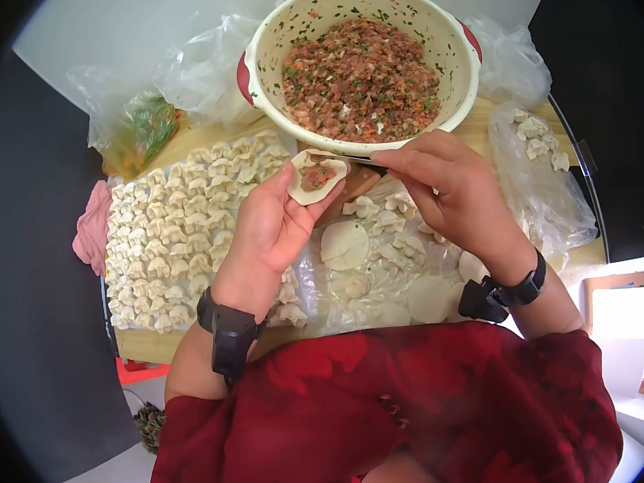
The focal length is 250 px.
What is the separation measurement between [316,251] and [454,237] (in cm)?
19.2

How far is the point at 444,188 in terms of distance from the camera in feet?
0.54

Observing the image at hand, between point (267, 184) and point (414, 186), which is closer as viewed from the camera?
point (414, 186)

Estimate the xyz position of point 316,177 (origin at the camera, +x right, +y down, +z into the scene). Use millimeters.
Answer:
(-6, -67, 255)

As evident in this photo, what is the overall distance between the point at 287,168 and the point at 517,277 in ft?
0.84

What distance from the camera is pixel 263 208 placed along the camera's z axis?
0.22 m

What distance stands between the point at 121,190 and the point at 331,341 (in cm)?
50.5

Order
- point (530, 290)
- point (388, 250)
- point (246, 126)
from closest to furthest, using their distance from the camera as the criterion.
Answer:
point (530, 290) → point (388, 250) → point (246, 126)

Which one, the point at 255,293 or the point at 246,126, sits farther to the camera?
the point at 246,126

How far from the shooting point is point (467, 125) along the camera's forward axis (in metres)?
0.34

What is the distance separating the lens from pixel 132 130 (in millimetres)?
366

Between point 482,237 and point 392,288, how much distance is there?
0.572 feet

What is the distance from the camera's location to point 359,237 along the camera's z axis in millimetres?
338

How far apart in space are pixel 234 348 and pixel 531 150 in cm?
53.7

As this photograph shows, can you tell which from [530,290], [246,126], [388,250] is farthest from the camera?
[246,126]

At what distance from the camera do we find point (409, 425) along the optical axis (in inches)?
5.62

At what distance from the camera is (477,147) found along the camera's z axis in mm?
338

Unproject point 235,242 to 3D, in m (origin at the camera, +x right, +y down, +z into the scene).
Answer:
(-0.081, 0.001, 0.222)

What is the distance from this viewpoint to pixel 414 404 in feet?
0.55

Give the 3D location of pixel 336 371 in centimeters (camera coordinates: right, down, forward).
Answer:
(1.2, 12.0, 20.7)

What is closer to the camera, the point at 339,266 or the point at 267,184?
the point at 267,184

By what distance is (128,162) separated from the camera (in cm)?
40.9

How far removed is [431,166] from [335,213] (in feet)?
0.61
